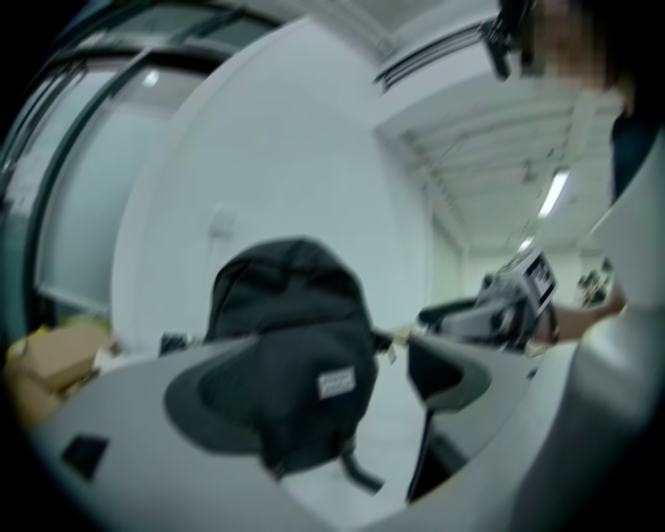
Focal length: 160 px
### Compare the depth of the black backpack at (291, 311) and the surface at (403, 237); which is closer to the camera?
black backpack at (291, 311)

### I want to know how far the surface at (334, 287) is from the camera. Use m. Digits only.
0.269

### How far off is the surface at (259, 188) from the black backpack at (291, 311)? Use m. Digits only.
0.584

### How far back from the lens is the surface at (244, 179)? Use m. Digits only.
0.541

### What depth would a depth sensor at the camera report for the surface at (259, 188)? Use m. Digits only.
0.582

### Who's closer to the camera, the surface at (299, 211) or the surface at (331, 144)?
surface at (299, 211)

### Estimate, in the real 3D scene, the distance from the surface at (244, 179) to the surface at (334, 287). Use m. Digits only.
0.596

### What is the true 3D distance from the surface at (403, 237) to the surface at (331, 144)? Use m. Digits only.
0.963

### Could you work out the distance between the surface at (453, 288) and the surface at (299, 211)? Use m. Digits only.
4.547

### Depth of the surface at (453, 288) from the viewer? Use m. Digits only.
3.602

